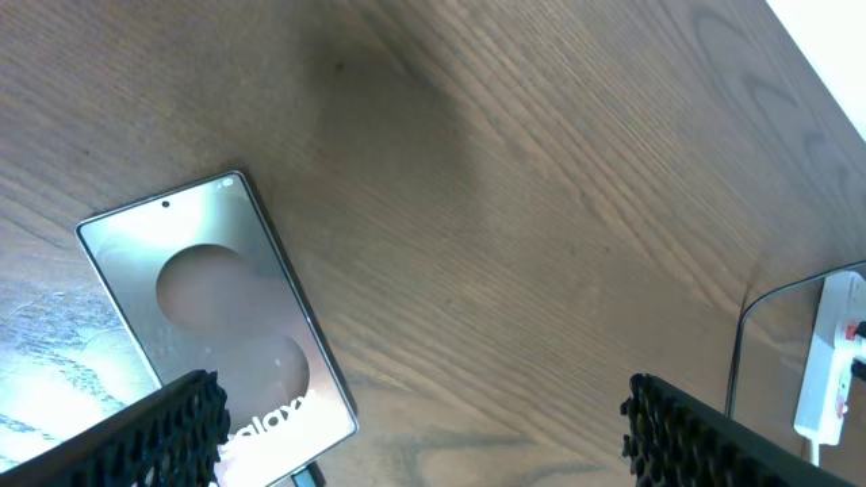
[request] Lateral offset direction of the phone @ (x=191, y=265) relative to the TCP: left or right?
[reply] left
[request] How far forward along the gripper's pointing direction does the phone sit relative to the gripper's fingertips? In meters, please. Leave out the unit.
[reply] 0.125
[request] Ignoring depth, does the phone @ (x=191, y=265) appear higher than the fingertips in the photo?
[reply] yes
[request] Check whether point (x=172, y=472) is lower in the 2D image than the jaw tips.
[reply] yes
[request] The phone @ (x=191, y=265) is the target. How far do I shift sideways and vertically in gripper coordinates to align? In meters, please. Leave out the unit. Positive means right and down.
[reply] (-0.124, 0.036)
